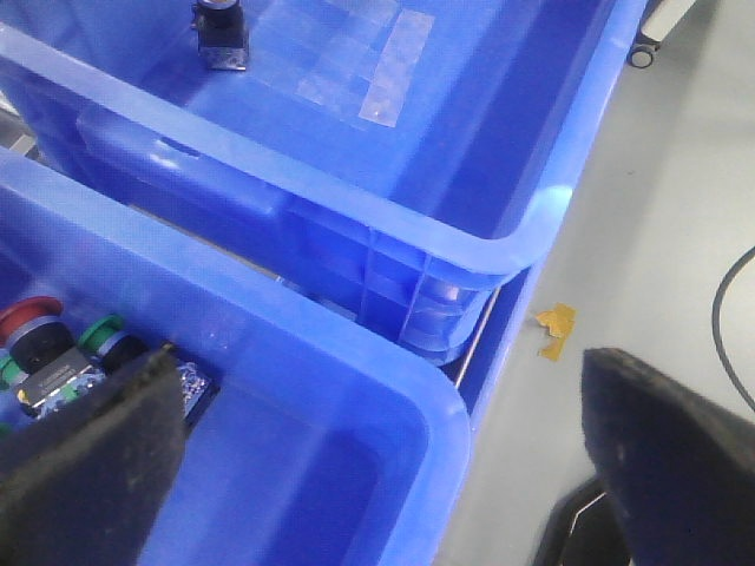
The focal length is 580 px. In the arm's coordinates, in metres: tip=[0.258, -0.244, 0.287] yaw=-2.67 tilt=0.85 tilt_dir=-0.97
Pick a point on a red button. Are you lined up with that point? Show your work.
Red button: pixel (30, 316)
Spot straight below the gripper: (403, 480)
Offset right in the picture ≈ -0.195 m
Offset up in the picture ≈ 0.086 m
Picture right, in the arm's axes = (cos(yaw), sin(yaw)) = (cos(-2.67), sin(-2.67)) = (-0.891, -0.454)
Picture up, in the arm's axes = (-sin(yaw), cos(yaw)) = (0.454, -0.891)
Move = offset right * picture right + offset up * picture up = -0.195 * (-0.891, -0.454) + 0.086 * (0.454, -0.891) = (0.213, 0.012) m
Target = tip + move = (0.258, -0.244) + (0.213, 0.012) = (0.471, -0.232) m
Length of the move = sqrt(0.213^2 + 0.012^2) = 0.213 m
Lined up (within 0.02 m)? 0.213 >= 0.02, so no
